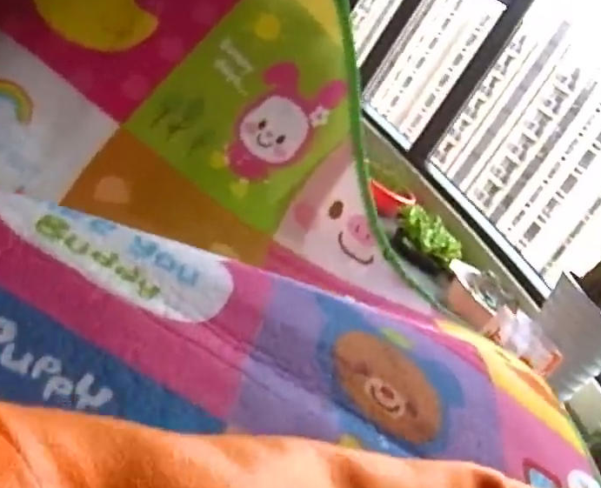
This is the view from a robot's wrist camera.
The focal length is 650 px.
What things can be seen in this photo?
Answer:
A cartoon-patterned mat, orange fabric, a leafy green plant, some pots or containers, and a window with tall buildings outside are in view.
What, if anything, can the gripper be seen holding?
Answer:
No gripper is visible holding anything
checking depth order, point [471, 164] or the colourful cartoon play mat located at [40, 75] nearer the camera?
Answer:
The colourful cartoon play mat located at [40, 75].
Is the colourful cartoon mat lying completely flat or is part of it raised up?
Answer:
Part of the mat is raised and bent upward rather than lying flat.
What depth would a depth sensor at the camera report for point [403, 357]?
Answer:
17.0 inches.
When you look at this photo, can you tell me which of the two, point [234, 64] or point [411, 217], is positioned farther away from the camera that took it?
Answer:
Point [411, 217].
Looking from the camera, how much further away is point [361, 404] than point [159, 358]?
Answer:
2.6 inches.
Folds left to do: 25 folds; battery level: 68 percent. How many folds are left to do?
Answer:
There are 25 folds left to do.
